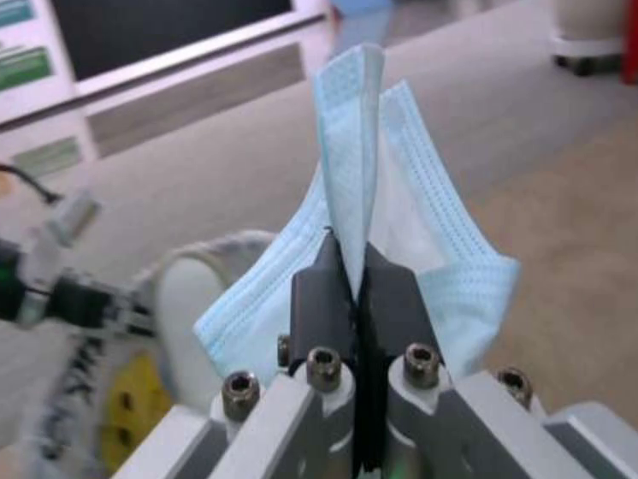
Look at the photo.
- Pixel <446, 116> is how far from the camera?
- Approx. 159 cm.
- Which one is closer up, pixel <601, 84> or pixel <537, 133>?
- Pixel <537, 133>.
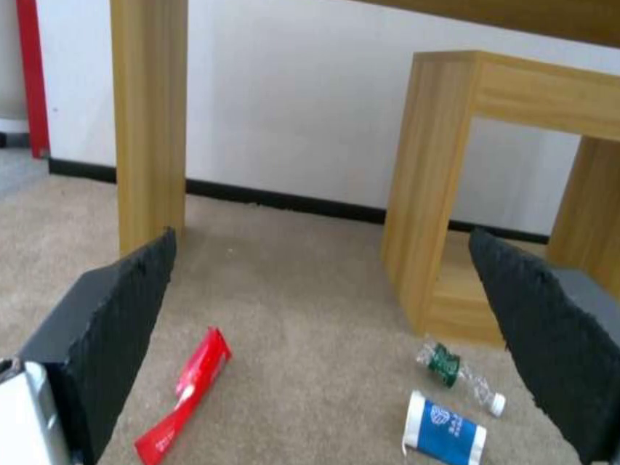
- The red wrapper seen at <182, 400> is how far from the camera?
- Approx. 53 cm.
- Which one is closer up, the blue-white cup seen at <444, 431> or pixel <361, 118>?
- The blue-white cup seen at <444, 431>.
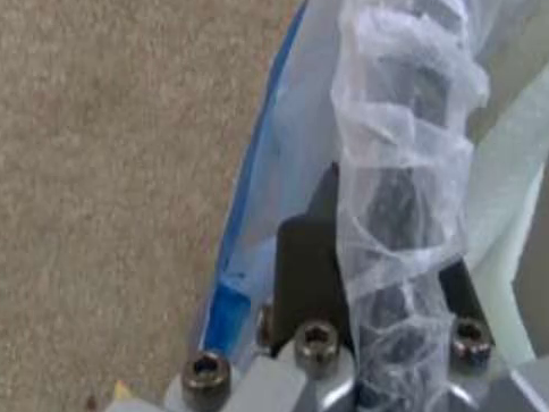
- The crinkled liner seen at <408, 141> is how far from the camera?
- Approx. 10 cm.
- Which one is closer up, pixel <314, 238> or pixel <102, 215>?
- Pixel <314, 238>.
